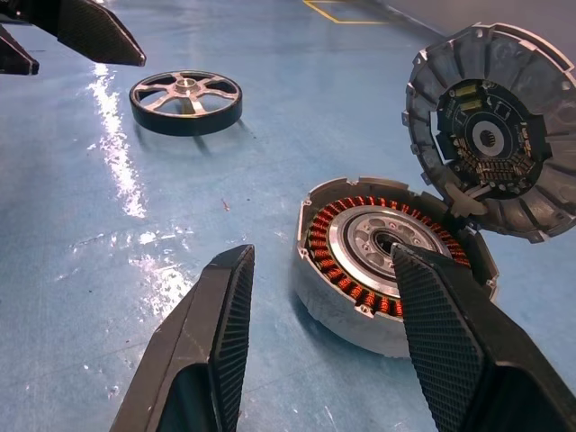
Of the housing uncovered located at (360, 261) and the point at (558, 278), nearest the camera position is the housing uncovered located at (360, 261).
Of the point at (549, 165) and the point at (30, 224), nearest the camera position is the point at (549, 165).
Of the point at (297, 258) and the point at (27, 14), nearest the camera position is the point at (297, 258).
Of the point at (184, 196) and the point at (40, 361), nearest the camera position is the point at (40, 361).
